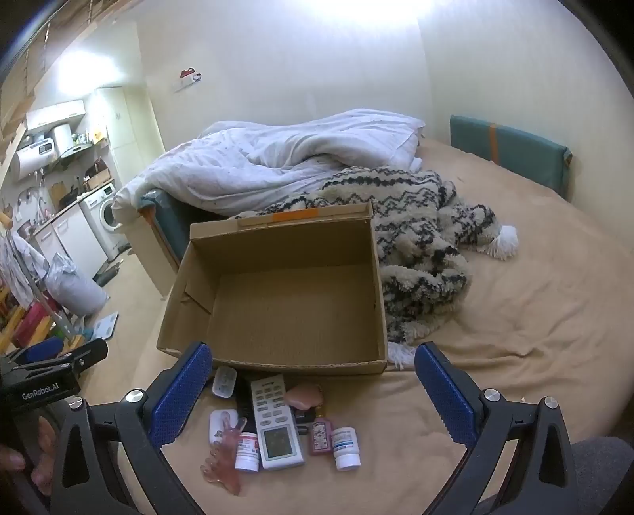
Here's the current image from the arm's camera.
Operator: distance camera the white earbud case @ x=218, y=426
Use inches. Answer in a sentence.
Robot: The distance between the lens and the white earbud case @ x=218, y=426 is 9.4 inches.
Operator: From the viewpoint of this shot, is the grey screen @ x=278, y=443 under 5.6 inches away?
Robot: No.
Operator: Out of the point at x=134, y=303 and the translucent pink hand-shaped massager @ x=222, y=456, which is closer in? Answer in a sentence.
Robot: In the comparison between the point at x=134, y=303 and the translucent pink hand-shaped massager @ x=222, y=456, the closer to the camera is the translucent pink hand-shaped massager @ x=222, y=456.
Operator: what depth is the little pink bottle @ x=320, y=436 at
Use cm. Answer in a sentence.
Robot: The little pink bottle @ x=320, y=436 is at a depth of 22.9 centimetres.
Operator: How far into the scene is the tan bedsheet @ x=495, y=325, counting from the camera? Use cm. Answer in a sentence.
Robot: From where the picture was taken, the tan bedsheet @ x=495, y=325 is about 28.5 centimetres away.
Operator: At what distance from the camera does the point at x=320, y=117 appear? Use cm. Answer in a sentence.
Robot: The point at x=320, y=117 sits 147.1 centimetres from the camera.
